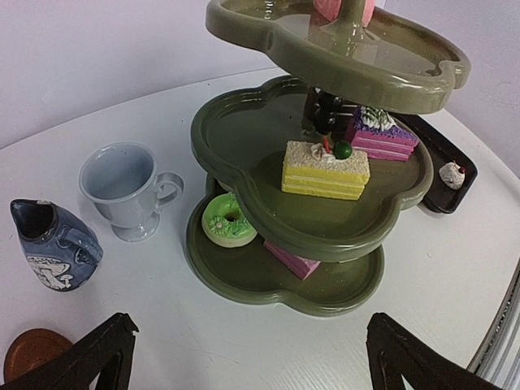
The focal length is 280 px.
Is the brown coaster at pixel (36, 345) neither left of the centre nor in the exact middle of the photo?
no
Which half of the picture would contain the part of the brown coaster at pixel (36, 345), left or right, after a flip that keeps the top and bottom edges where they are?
right
